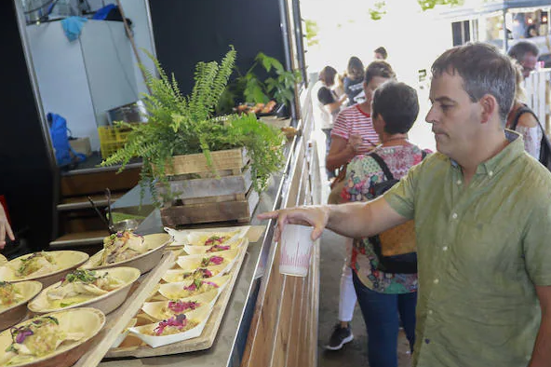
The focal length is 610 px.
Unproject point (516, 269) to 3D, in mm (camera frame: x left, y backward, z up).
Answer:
(-803, -2012, -292)

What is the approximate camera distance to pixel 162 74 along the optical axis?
3.02 meters

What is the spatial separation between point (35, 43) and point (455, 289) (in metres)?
5.76

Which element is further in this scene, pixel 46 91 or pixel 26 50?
pixel 46 91

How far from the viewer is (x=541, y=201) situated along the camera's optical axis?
1.91 m

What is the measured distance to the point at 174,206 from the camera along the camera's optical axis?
9.26 feet

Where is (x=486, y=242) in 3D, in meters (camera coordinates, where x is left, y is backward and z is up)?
(-0.69, -1.99, -0.20)

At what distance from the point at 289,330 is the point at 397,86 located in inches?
58.3

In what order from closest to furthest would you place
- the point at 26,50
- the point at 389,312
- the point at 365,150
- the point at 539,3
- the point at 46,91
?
the point at 389,312
the point at 365,150
the point at 26,50
the point at 46,91
the point at 539,3

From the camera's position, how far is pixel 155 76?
10.1 ft

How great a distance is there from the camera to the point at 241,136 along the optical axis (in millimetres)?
2912

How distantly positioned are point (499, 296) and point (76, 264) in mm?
1381

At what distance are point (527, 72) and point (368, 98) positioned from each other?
1.87 metres

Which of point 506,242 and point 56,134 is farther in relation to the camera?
point 56,134

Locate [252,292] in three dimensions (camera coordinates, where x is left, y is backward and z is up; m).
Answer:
(0.07, -1.98, -0.36)

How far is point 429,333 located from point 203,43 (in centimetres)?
493

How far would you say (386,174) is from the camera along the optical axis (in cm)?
342

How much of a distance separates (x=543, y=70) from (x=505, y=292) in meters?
7.93

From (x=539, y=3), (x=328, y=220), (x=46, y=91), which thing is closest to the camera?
(x=328, y=220)

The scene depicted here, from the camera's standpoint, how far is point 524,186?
6.42ft

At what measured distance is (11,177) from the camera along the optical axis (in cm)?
585

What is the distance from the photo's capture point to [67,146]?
247 inches

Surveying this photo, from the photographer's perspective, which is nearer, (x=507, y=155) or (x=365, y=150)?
(x=507, y=155)
